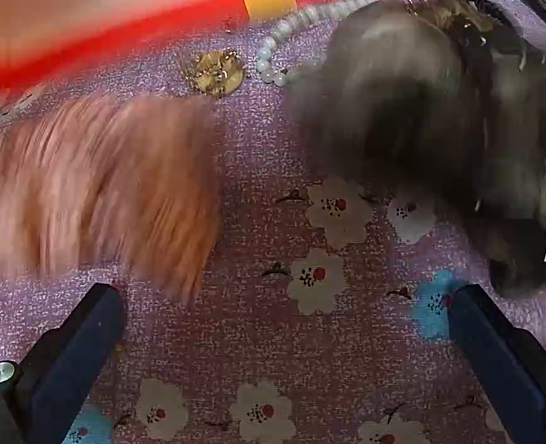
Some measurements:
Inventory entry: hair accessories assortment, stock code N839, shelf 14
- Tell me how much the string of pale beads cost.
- The photo gives no way to tell what the beads cost.
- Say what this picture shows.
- It shows a gripper above a flowered purplish cloth with small accessories and soft, blurry items scattered on it.
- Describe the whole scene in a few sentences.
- Two dark gripper fingers reach in from the lower corners over a purplish fabric printed with white and blue flowers. A blurry pinkish-orange item lies on the left and a blurry dark grey and black one on the upper right. Along the top are a gold-coloured ornament, a string of pale beads and part of something red and yellow.
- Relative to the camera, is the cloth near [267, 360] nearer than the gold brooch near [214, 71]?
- yes
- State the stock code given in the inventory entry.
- The stock code is N839.
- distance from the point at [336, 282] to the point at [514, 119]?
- Looks like 2.8 inches.
